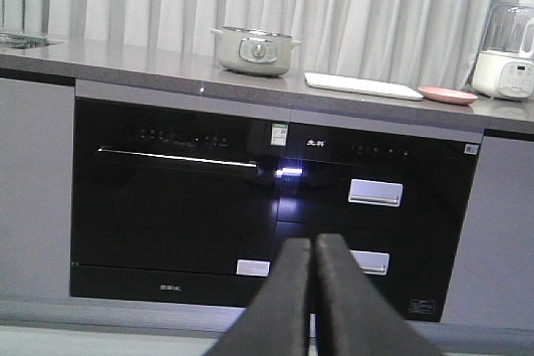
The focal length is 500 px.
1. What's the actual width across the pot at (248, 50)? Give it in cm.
13.1 centimetres.
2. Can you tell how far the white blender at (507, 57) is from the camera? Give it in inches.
74.3 inches.
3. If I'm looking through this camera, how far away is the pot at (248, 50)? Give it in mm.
1553 millimetres.
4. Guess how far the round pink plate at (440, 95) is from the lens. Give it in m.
1.606 metres.
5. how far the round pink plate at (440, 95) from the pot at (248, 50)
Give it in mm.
630 millimetres.
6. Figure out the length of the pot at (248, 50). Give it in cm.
24.0 centimetres.
